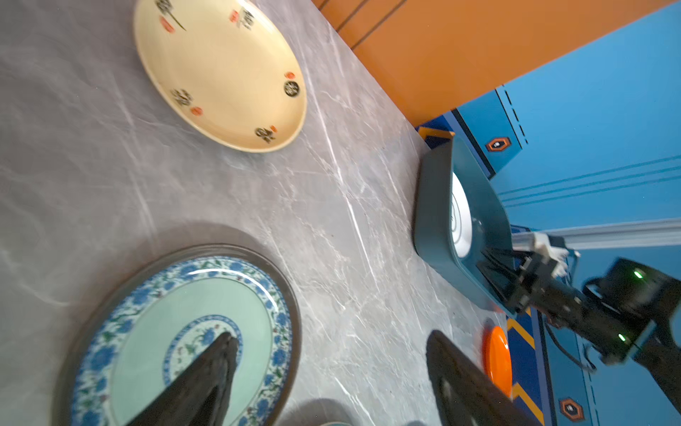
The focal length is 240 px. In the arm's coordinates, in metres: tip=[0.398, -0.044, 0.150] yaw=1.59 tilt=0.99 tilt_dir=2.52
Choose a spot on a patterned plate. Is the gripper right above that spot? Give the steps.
Patterned plate: pixel (214, 289)
Spot straight below the gripper: (215, 314)
Gap right in the picture ≈ -0.004 m
Gap up in the picture ≈ 0.017 m
Picture right, in the arm's axes = (cos(yaw), sin(yaw)) = (cos(1.59), sin(1.59)) = (-0.019, 1.000)
Picture up, in the arm's axes = (-sin(yaw), cos(yaw)) = (-1.000, -0.019)
Move = gap right · picture right + gap up · picture up = -0.004 · (-0.019, 1.000) + 0.017 · (-1.000, -0.019) = (-0.017, -0.004) m
Target = tip + move = (0.398, -0.044) + (-0.017, -0.004) = (0.381, -0.048) m
Distance to move = √((-0.017)² + (-0.004)²) = 0.017 m
Lined up (within 0.02 m)? 0.017 < 0.02, so yes
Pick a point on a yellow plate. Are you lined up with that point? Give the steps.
Yellow plate: pixel (218, 58)
Spot straight below the gripper: (215, 314)
Gap right in the picture ≈ -0.023 m
Gap up in the picture ≈ 0.217 m
Picture right, in the arm's axes = (cos(yaw), sin(yaw)) = (cos(1.59), sin(1.59)) = (-0.019, 1.000)
Picture up, in the arm's axes = (-sin(yaw), cos(yaw)) = (-1.000, -0.019)
Move = gap right · picture right + gap up · picture up = -0.023 · (-0.019, 1.000) + 0.217 · (-1.000, -0.019) = (-0.217, -0.027) m
Target = tip + move = (0.398, -0.044) + (-0.217, -0.027) = (0.181, -0.071) m
Distance to move = √((-0.217)² + (-0.027)²) = 0.219 m
Lined up (within 0.02 m)? 0.219 ≥ 0.02, so no
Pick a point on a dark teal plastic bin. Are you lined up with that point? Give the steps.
Dark teal plastic bin: pixel (450, 157)
Spot straight below the gripper: (215, 314)
Gap right in the picture ≈ 0.327 m
Gap up in the picture ≈ 0.208 m
Picture right, in the arm's axes = (cos(yaw), sin(yaw)) = (cos(1.59), sin(1.59)) = (-0.019, 1.000)
Picture up, in the arm's axes = (-sin(yaw), cos(yaw)) = (-1.000, -0.019)
Move = gap right · picture right + gap up · picture up = 0.327 · (-0.019, 1.000) + 0.208 · (-1.000, -0.019) = (-0.214, 0.323) m
Target = tip + move = (0.398, -0.044) + (-0.214, 0.323) = (0.184, 0.279) m
Distance to move = √((-0.214)² + 0.323²) = 0.387 m
Lined up (within 0.02 m)? 0.387 ≥ 0.02, so no
